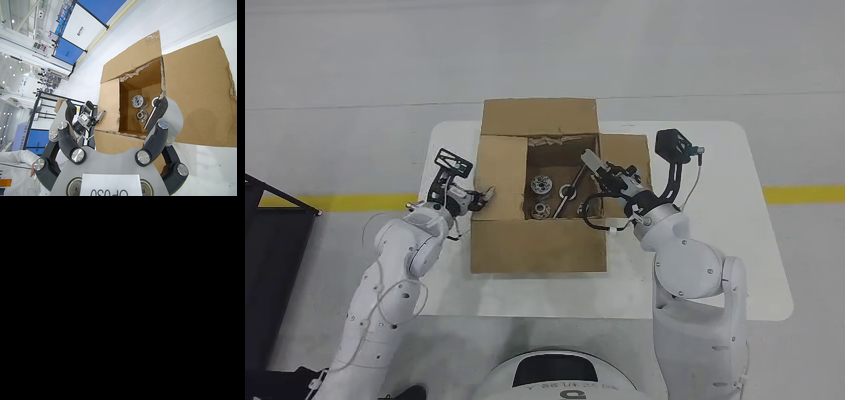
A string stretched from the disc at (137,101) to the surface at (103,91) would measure 17.6 centimeters.
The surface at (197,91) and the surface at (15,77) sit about 727.6 centimeters from each other.
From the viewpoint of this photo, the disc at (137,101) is 39.8 centimeters away.
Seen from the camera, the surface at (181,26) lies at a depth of 98.6 centimeters.
